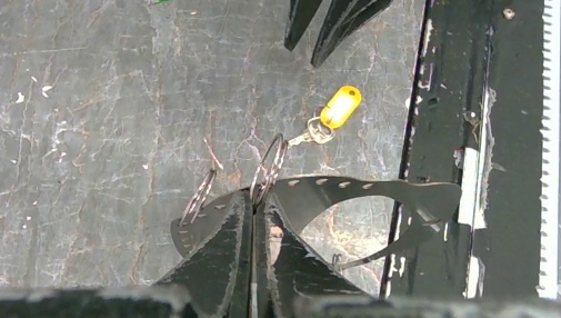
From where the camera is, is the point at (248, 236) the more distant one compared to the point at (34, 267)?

No

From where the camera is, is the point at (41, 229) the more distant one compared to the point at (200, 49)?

No

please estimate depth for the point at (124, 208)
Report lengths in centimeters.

The point at (124, 208) sits about 39.5 centimeters away.

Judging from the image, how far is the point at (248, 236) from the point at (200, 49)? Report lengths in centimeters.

It comes to 37.9 centimeters.

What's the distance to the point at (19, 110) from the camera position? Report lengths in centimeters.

About 42.6 centimeters from the camera.

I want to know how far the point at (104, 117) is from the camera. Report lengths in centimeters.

Depth: 42.6 centimeters.

